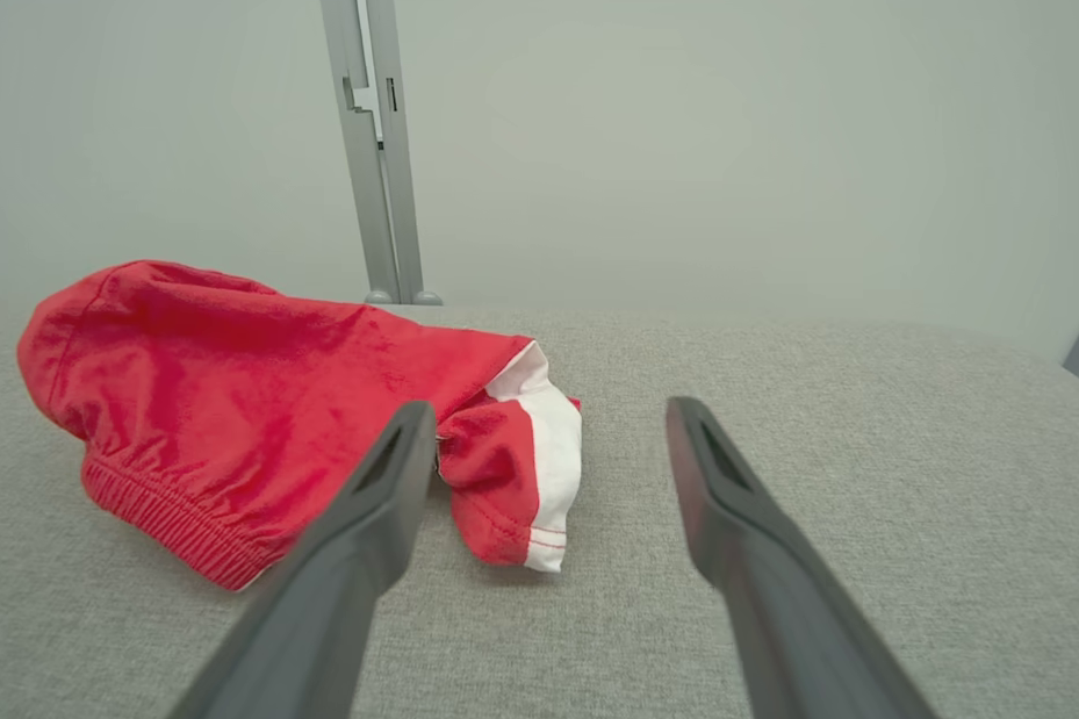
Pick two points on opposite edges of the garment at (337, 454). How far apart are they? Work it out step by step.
Physical size ≈ 21.1 cm
Endpoints: (29, 389), (570, 503)
Apparent size = √((570 − 29)² + (503 − 389)²) = 553 px
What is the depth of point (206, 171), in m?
0.712
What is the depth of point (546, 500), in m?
0.215
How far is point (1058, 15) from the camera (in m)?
0.586
